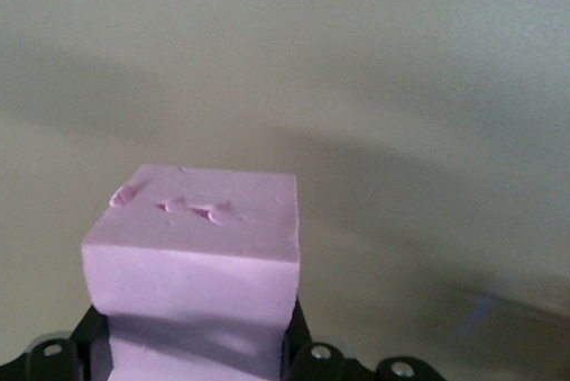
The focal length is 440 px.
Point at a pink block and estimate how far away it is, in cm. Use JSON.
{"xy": [191, 255], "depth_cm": 11.8}
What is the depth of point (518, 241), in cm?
35.5
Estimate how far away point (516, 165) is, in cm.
33.2
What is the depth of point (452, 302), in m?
0.385
